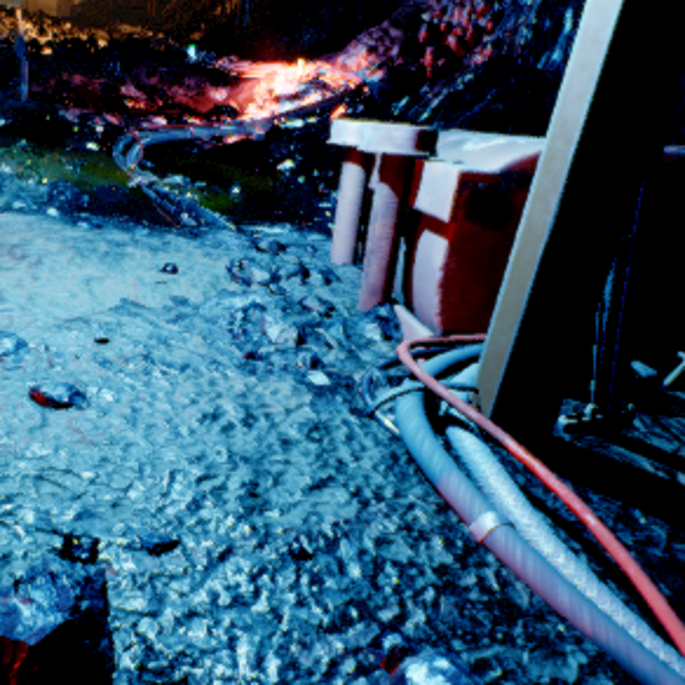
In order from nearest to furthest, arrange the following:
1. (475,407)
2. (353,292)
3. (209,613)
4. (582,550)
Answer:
(209,613) → (582,550) → (475,407) → (353,292)

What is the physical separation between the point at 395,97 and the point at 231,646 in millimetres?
6532

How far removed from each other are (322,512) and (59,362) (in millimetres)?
831

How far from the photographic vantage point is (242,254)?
10.9 feet

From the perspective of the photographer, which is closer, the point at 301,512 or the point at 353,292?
the point at 301,512

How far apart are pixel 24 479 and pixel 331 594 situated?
2.09 feet

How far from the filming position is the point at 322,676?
47.1 inches

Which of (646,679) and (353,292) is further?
(353,292)

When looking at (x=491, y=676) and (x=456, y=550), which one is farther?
(x=456, y=550)

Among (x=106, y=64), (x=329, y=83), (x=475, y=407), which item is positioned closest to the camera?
(x=475, y=407)

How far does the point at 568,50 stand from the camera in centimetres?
620

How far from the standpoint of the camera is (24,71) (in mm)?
7133

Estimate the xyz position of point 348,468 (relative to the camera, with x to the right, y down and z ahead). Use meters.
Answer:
(0.00, 0.30, 1.81)

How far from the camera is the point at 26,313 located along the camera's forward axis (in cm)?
214

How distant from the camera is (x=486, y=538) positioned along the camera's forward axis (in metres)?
1.66

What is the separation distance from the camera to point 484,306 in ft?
8.97

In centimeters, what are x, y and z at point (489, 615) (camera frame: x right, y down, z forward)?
(25, 50, 145)

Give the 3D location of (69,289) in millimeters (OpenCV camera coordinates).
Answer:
(-931, -178, 2414)

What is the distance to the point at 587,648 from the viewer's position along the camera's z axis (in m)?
1.46

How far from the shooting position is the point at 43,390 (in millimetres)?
1687

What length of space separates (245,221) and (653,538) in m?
2.95

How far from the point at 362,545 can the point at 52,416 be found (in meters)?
0.75

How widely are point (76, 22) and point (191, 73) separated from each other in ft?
45.1
